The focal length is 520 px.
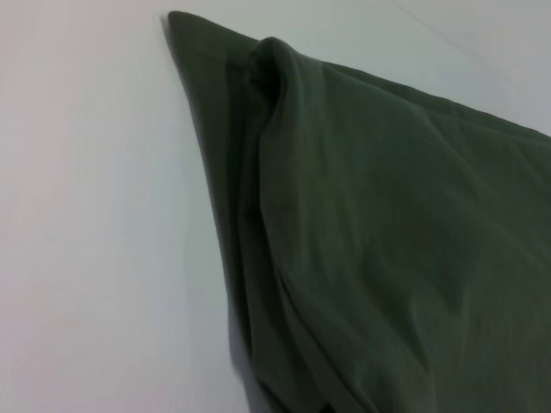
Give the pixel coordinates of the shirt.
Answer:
(379, 224)

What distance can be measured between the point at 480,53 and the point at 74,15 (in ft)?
1.321

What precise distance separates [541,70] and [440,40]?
22.2 centimetres

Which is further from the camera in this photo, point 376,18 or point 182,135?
point 376,18

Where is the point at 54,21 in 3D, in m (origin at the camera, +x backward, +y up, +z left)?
(-0.211, 0.075, 0.086)

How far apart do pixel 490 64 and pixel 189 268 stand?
41.4cm

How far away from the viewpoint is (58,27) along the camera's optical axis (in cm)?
21.2

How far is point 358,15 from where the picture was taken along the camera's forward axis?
0.378 meters

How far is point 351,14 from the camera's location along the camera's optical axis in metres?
0.372

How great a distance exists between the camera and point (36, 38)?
0.205m

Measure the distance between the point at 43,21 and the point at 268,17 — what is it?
136 millimetres

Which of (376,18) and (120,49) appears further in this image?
(376,18)

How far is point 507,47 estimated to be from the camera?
1.830ft

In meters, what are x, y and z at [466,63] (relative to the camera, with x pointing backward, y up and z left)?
(-0.470, 0.130, -0.174)

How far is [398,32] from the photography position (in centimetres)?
40.7

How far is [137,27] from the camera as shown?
0.241 metres

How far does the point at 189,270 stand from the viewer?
0.211 m
